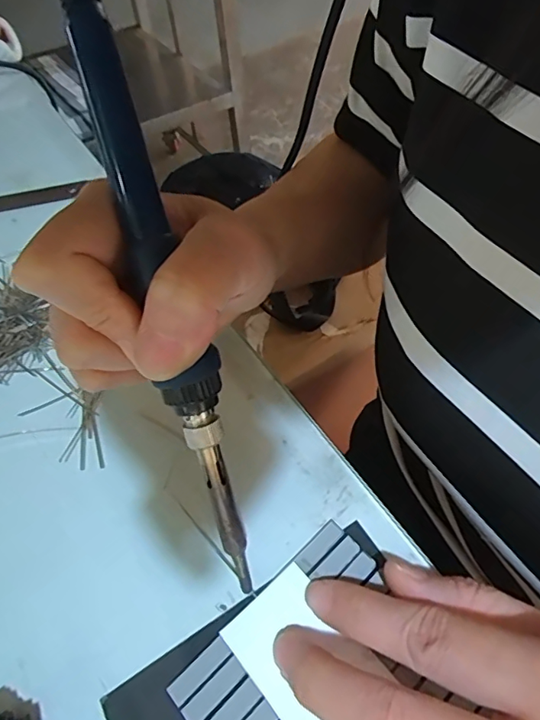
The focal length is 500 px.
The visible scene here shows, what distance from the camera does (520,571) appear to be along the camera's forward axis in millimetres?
202

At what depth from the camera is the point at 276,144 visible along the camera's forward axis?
1.771m

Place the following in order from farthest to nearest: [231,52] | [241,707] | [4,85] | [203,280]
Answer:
[231,52] → [4,85] → [241,707] → [203,280]

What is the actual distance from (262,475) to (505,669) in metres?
0.110

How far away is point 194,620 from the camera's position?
18.8 centimetres

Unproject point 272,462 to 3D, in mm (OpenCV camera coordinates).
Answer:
(1, 44, 221)

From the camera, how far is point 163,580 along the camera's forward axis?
19.8 centimetres

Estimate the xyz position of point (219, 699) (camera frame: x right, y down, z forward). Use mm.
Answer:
(-16, 110, 171)

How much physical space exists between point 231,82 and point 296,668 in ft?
4.188

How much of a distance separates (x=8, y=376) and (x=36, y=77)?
39.4cm

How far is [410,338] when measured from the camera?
22.3 centimetres

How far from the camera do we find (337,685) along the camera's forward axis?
0.143 m

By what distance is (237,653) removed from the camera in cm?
17.8

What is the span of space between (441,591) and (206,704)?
3.32 inches

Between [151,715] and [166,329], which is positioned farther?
[151,715]

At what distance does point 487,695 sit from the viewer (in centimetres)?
13.5

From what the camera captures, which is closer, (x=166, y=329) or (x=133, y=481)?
(x=166, y=329)

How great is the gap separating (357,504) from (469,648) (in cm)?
7.3

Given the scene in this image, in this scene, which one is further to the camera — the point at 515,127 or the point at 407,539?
the point at 407,539

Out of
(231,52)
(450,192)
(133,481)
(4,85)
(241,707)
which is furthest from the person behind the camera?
(231,52)

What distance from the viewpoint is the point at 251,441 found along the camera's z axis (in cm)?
22.6

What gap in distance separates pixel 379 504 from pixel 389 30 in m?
0.232

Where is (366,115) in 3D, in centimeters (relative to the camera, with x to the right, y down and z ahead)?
(5.8, -14.8, 29.4)
